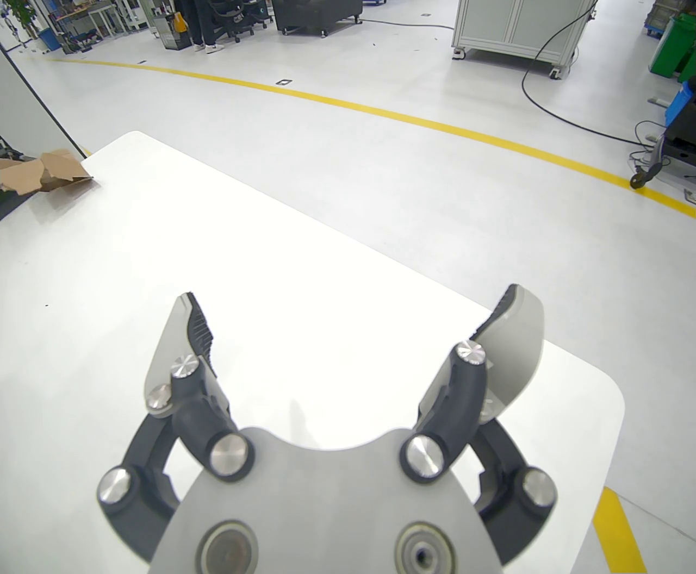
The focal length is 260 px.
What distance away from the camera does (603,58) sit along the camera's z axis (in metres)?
2.238

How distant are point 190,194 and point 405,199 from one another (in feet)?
3.388

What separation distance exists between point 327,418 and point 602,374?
0.283 metres

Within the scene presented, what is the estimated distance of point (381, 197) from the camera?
1.291 m

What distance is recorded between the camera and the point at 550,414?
0.228m

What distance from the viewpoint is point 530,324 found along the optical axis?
0.265 feet

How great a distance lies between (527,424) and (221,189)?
52.5 centimetres

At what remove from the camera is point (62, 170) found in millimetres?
452

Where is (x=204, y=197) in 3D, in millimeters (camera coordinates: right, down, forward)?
(-239, -130, 440)

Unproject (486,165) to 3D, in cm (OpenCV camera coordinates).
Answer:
(78.6, -58.8, 138.7)

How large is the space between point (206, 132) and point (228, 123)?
160mm

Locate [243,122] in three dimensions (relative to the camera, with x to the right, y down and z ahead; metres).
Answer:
(-0.688, -1.039, 1.756)

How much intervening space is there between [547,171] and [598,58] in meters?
2.312

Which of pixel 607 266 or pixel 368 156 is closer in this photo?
pixel 607 266

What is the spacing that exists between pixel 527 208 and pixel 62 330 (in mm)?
1588

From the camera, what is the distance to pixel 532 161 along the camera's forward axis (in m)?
1.385

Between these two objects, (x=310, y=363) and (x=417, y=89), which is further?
(x=417, y=89)

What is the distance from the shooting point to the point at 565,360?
25.2cm

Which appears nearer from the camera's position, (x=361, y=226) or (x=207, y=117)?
(x=361, y=226)

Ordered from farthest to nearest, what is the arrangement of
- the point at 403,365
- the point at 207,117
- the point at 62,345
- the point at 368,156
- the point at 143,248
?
the point at 207,117 → the point at 368,156 → the point at 143,248 → the point at 62,345 → the point at 403,365

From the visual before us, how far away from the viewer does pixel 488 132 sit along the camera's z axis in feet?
5.114

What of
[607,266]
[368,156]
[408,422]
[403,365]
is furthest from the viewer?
[368,156]

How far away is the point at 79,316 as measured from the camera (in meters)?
0.335
